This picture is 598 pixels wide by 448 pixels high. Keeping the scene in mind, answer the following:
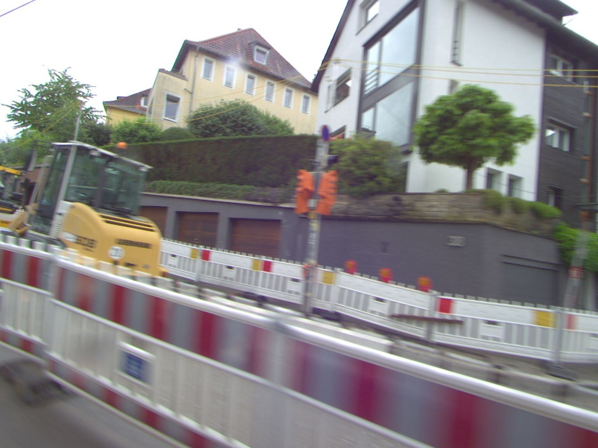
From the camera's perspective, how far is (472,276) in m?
8.24

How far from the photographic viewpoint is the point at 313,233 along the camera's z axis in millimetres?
8685

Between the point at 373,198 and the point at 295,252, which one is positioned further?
the point at 295,252

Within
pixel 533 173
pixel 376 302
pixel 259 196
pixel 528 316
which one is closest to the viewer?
pixel 528 316

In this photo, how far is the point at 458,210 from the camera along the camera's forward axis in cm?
879

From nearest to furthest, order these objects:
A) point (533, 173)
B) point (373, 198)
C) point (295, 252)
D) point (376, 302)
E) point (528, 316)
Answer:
point (528, 316), point (376, 302), point (373, 198), point (295, 252), point (533, 173)

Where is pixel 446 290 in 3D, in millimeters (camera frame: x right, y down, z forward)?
(3429, 1488, 8471)

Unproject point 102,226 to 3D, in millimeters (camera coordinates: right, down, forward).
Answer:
(-2923, 31, 5572)

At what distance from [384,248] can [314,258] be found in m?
2.00

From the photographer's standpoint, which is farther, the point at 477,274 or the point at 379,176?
the point at 379,176

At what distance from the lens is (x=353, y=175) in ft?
32.8

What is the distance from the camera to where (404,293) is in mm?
7701

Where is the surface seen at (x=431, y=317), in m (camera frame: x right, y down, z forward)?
(2.74, 1.85, 7.49)

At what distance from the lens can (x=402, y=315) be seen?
881 cm

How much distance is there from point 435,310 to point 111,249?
22.5 feet

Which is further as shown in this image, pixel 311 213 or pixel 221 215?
pixel 221 215

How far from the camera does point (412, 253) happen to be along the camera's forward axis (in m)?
9.02

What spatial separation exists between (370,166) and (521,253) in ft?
14.0

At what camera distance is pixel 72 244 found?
18.7 ft

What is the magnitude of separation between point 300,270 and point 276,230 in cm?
272

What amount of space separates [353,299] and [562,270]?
19.6 ft

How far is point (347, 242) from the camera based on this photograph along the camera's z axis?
32.8ft

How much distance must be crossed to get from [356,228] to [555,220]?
5.49 meters
